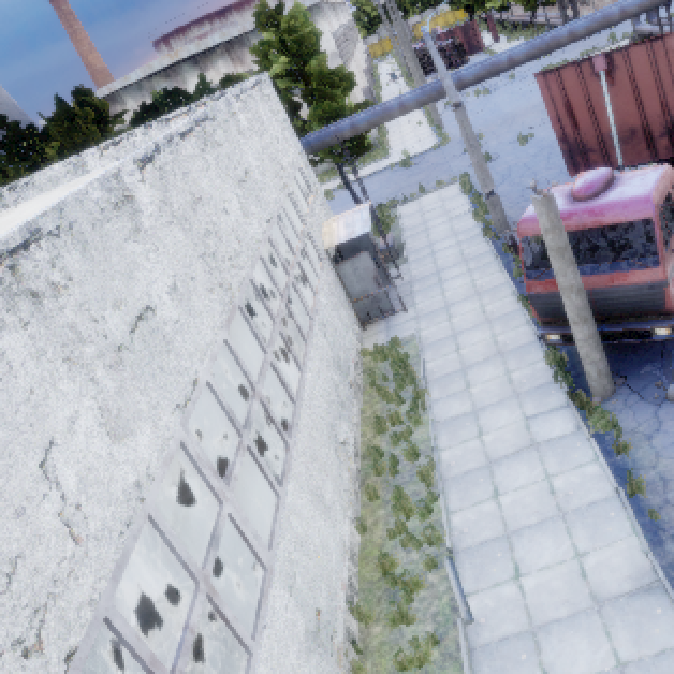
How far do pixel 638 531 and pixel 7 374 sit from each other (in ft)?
29.3

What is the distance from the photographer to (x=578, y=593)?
396 inches

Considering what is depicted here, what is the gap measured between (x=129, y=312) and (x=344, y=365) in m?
9.66

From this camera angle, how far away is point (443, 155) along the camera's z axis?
1482 inches

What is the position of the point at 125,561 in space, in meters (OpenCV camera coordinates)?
(-1.89, 2.06, 6.71)

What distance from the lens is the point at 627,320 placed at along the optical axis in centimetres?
1299

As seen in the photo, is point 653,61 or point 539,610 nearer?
point 539,610

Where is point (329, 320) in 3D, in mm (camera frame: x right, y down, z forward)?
(-76, -446, 17980)

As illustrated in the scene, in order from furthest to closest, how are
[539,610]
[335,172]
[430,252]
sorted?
[335,172] → [430,252] → [539,610]

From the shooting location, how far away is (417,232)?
27911 mm

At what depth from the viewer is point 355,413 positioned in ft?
55.3

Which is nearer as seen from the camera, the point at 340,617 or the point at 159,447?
the point at 159,447

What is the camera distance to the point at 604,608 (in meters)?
9.64

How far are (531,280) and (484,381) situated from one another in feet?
10.9

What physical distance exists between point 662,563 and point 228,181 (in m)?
10.5

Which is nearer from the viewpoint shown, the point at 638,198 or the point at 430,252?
the point at 638,198

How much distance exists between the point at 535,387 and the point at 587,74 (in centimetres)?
699

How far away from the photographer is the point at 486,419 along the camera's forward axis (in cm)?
1483

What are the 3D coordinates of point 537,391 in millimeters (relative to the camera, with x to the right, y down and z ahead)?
(4521, 1199, 14834)

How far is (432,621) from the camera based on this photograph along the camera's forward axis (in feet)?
35.9

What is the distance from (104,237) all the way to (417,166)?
31.5 metres

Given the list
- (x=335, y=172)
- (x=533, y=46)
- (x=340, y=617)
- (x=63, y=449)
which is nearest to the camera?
(x=63, y=449)

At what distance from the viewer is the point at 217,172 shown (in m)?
13.7
